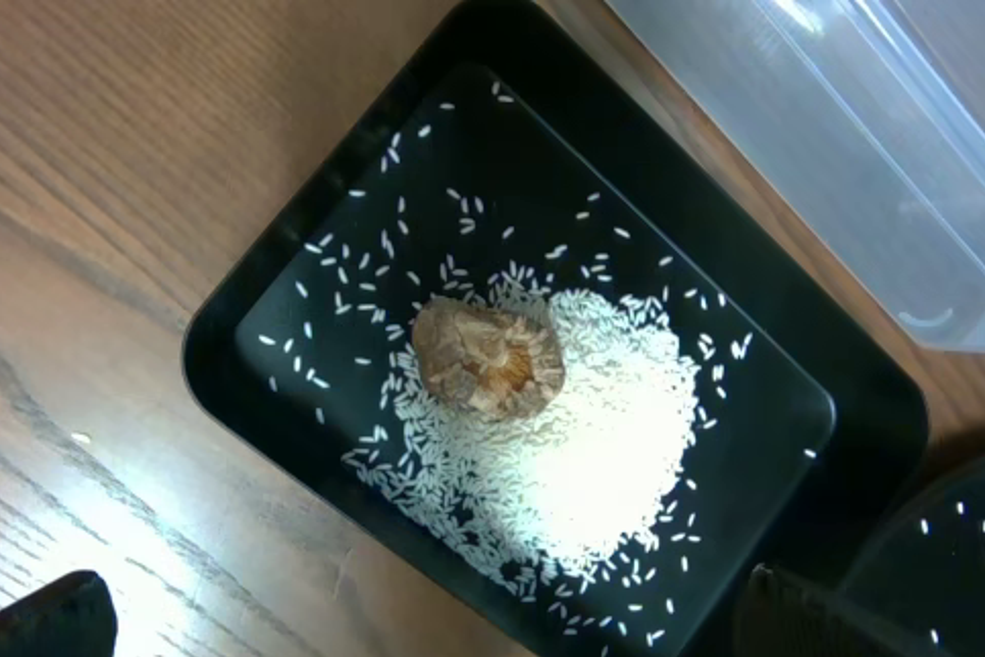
The black tray @ (529, 152) is located 23.0 cm from the end effector's fingertips.
